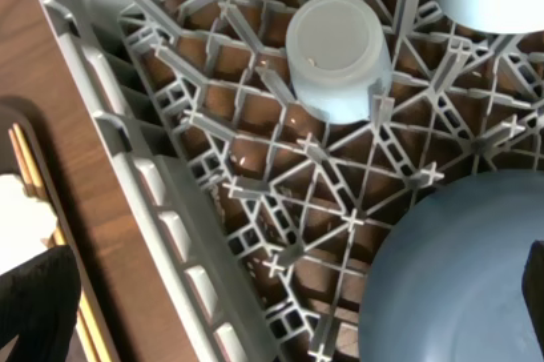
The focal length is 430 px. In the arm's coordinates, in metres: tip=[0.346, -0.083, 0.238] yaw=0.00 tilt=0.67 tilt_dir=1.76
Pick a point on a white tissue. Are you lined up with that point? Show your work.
White tissue: pixel (17, 217)
Going straight down, the gripper lands at: (351, 242)
Gap right in the image: about -0.277 m
Gap up in the image: about 0.015 m
Image right, in the arm's axes = (cos(yaw), sin(yaw)) = (cos(0.00), sin(0.00)) = (1.000, 0.000)
Image up, in the arm's axes = (-sin(yaw), cos(yaw)) = (0.000, 1.000)
Move = gap right * image right + gap up * image up = -0.277 * (1.000, 0.000) + 0.015 * (0.000, 1.000) = (-0.277, 0.015) m
Target = tip + move = (0.346, -0.083) + (-0.277, 0.015) = (0.069, -0.068) m
Distance to move = sqrt((-0.277)^2 + 0.015^2) = 0.277 m
Lined up (within 0.02 m)? 0.277 >= 0.02, so no
